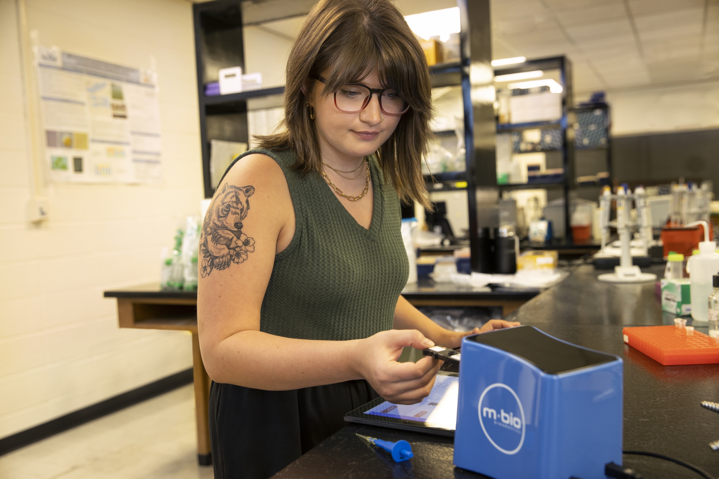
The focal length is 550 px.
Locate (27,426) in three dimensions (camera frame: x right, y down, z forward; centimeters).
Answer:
(-192, 108, 315)

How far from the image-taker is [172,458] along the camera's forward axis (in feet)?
9.47

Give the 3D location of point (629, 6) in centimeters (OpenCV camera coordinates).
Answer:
(258, -222, 521)

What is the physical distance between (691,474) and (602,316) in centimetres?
99

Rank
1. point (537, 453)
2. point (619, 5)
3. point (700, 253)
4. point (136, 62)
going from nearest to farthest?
1. point (537, 453)
2. point (700, 253)
3. point (136, 62)
4. point (619, 5)

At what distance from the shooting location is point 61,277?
3404 millimetres

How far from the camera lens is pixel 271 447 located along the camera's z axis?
1032 millimetres

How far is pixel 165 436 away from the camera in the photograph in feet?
10.5

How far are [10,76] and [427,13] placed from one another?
2495mm

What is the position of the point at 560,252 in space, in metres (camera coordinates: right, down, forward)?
(1.78, 0.12, 4.82)

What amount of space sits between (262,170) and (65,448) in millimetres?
2889

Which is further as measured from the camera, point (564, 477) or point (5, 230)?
point (5, 230)

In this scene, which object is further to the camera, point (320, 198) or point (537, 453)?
point (320, 198)

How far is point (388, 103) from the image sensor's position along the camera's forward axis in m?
1.08

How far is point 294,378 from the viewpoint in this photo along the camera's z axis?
33.3 inches

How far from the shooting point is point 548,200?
8234 millimetres

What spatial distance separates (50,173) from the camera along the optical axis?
3.33m

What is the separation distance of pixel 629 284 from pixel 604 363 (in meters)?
1.83

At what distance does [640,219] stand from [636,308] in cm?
122

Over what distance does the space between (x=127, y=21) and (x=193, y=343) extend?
2543 millimetres

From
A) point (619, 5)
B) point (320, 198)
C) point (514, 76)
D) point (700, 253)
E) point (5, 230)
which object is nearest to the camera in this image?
point (320, 198)

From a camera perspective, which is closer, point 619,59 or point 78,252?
point 78,252

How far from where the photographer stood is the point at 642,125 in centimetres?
960
